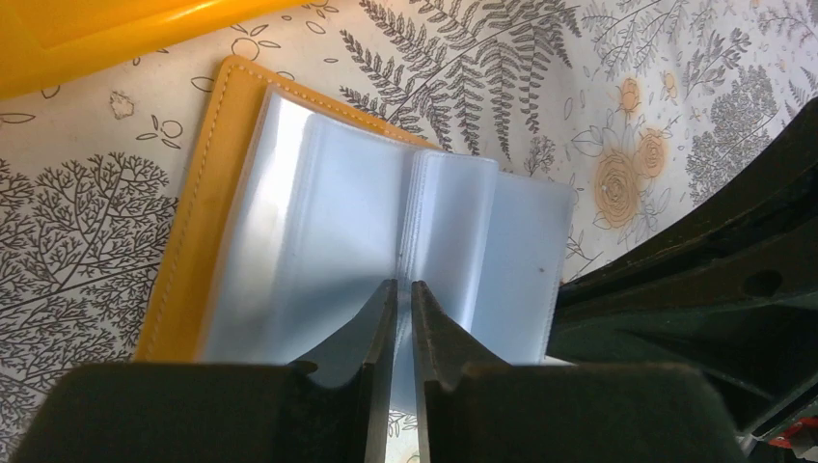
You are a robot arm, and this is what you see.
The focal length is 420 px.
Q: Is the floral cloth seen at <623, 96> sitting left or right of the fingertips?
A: Right.
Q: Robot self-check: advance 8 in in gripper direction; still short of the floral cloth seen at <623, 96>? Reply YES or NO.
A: NO.
